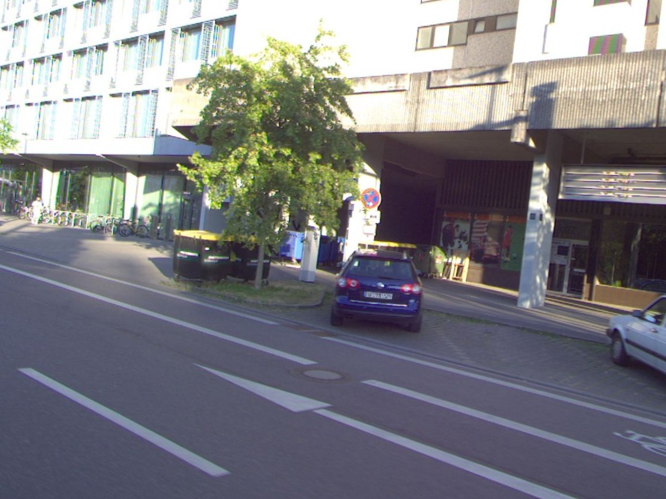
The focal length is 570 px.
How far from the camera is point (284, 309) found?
41.9 feet

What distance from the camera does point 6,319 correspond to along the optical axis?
821cm

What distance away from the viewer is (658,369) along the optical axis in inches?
317

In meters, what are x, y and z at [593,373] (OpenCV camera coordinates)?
(4.19, 1.92, 8.71)

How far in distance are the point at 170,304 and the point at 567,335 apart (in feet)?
27.1

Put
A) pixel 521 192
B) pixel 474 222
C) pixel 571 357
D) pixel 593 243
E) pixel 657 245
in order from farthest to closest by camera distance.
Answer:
pixel 657 245 > pixel 474 222 > pixel 521 192 > pixel 593 243 > pixel 571 357

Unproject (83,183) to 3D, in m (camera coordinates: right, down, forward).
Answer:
(-22.98, -6.00, 58.01)

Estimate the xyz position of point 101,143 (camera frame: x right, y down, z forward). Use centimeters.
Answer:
(-1257, -566, 3415)

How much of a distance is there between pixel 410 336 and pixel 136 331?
4.80m

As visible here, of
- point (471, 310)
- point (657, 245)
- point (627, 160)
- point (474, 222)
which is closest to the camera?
point (471, 310)

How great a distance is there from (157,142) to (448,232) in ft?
50.4

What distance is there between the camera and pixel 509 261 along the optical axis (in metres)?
22.7

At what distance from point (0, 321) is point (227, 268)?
23.9ft

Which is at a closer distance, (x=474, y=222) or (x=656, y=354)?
(x=656, y=354)

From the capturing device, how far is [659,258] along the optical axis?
26.9 metres

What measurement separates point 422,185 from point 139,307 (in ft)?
71.3

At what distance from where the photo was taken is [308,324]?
1130cm

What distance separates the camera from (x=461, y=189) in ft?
80.3

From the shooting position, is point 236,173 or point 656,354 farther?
point 236,173

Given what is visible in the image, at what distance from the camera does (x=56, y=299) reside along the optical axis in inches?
421

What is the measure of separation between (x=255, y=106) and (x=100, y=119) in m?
24.1

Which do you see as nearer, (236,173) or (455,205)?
(236,173)

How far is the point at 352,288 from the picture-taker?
1044 centimetres
